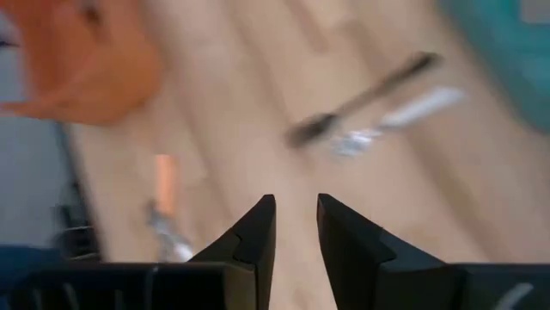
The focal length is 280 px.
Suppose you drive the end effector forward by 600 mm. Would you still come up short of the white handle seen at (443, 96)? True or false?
False
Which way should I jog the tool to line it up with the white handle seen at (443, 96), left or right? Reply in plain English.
For the white handle seen at (443, 96), it's right.
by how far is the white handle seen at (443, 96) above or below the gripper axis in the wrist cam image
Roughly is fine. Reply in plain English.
Move 7 mm up.
